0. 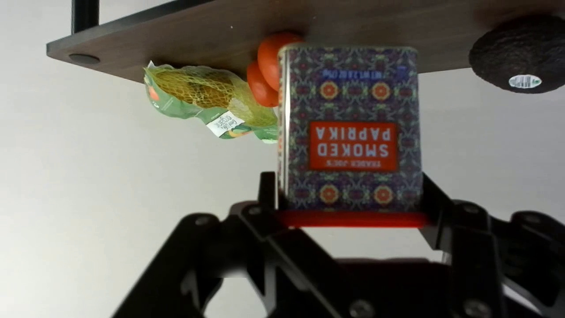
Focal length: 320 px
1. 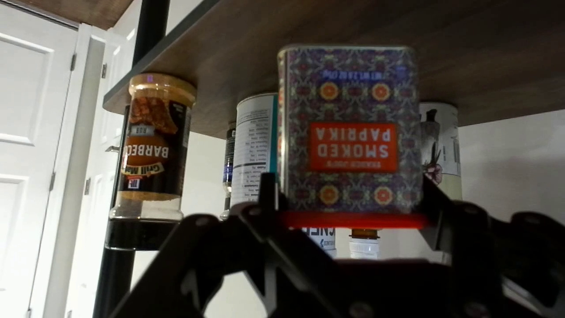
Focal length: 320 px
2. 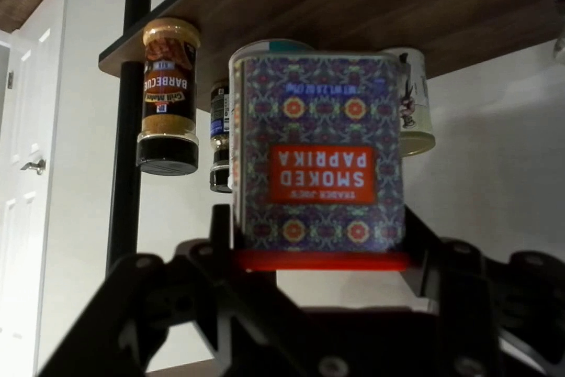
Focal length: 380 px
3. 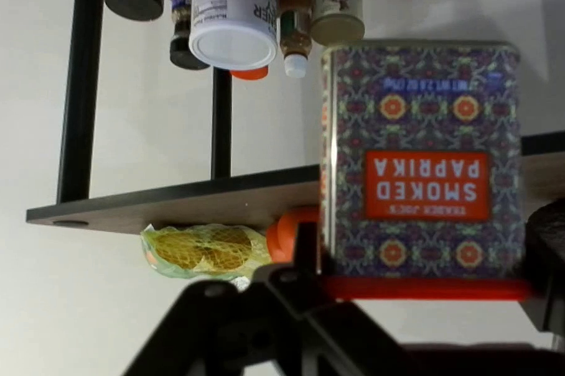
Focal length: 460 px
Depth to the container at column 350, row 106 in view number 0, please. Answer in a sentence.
Its depth is about 139 millimetres.
